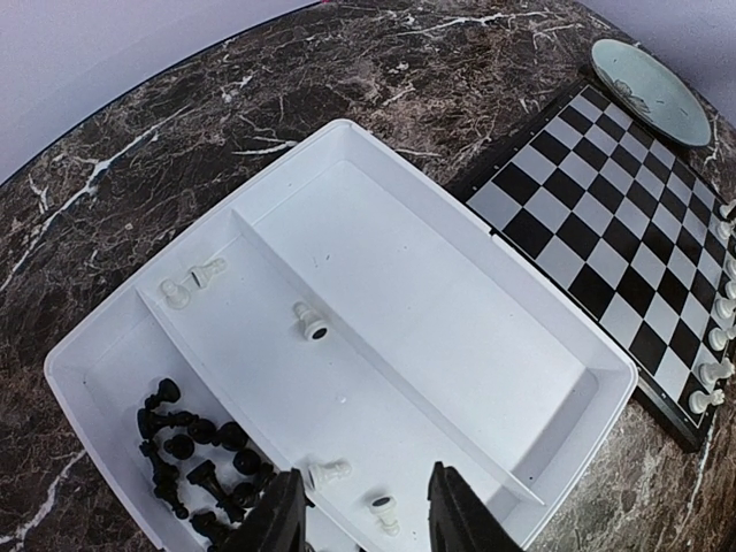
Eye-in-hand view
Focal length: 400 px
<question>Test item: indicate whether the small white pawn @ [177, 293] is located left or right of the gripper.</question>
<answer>Left.</answer>
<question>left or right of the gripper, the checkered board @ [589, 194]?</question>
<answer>Right.</answer>
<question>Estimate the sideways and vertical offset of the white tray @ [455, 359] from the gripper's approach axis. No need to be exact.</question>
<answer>6 centimetres right and 6 centimetres down.</answer>
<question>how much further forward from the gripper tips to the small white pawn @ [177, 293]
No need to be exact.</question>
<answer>Roughly 15 centimetres.</answer>
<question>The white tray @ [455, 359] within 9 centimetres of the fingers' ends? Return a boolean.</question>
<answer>False</answer>
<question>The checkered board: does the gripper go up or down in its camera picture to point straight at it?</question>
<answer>Up.</answer>
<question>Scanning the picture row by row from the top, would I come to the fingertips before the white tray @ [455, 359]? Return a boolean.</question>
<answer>False.</answer>
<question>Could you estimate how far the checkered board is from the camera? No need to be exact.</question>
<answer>Roughly 29 centimetres.</answer>
